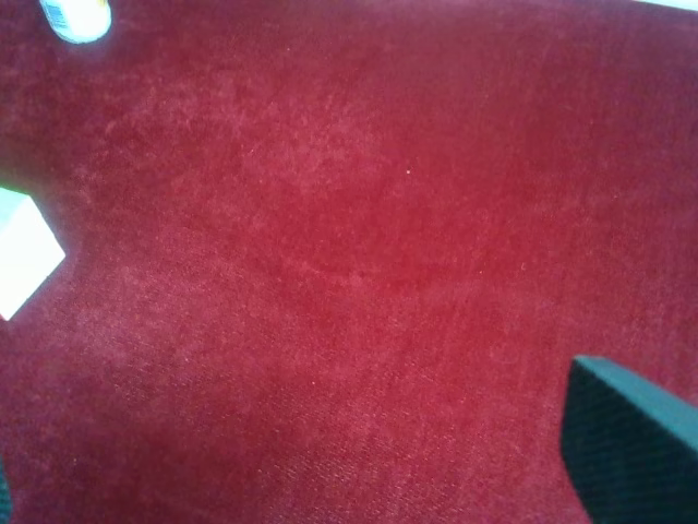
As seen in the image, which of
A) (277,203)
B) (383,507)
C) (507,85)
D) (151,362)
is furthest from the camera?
(507,85)

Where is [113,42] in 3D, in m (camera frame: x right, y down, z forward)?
(-0.202, -0.195, 0.565)

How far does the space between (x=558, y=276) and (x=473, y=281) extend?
5.5 centimetres

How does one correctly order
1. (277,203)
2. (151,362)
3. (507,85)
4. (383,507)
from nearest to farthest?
(383,507) < (151,362) < (277,203) < (507,85)

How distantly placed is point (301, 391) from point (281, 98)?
250 millimetres

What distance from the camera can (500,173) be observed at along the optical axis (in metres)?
0.484

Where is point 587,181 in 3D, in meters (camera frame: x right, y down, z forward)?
(0.165, -0.067, 0.479)

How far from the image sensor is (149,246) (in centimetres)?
44.7

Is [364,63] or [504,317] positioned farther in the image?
[364,63]

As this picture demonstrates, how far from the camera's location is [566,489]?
35.9 centimetres

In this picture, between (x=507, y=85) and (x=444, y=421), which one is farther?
(x=507, y=85)

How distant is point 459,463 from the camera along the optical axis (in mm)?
367

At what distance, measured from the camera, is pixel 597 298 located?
16.71 inches

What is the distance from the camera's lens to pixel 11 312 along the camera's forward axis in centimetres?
41.5

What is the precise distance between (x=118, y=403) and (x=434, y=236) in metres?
0.224

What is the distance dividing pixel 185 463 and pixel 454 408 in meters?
0.152

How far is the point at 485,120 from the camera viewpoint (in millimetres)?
514

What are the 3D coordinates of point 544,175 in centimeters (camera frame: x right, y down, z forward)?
(13.6, -7.2, 48.2)

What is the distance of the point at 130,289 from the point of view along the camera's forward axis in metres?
0.428

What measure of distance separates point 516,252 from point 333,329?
13.4cm

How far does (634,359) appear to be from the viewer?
1.315 feet

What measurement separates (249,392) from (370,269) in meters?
0.112

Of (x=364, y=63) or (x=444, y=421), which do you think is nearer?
(x=444, y=421)
